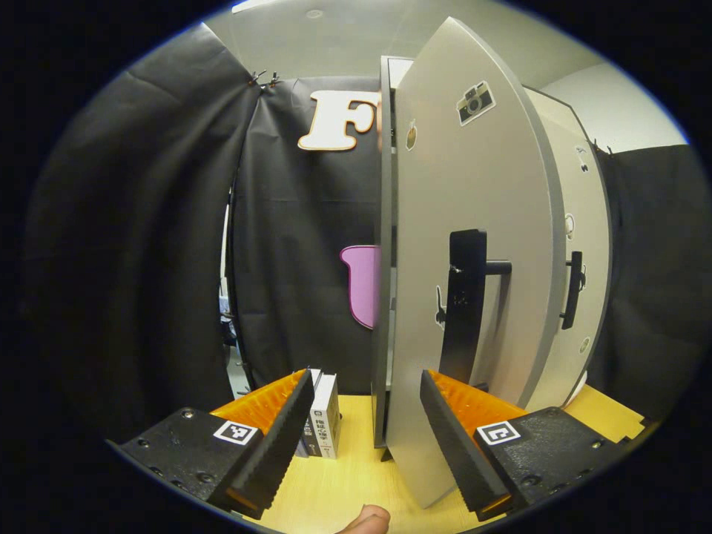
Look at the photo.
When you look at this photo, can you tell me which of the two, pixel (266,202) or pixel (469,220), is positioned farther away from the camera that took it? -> pixel (266,202)
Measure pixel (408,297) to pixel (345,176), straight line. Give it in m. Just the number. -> 0.514
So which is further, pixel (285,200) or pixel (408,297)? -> pixel (285,200)
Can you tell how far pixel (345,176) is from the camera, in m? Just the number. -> 0.659
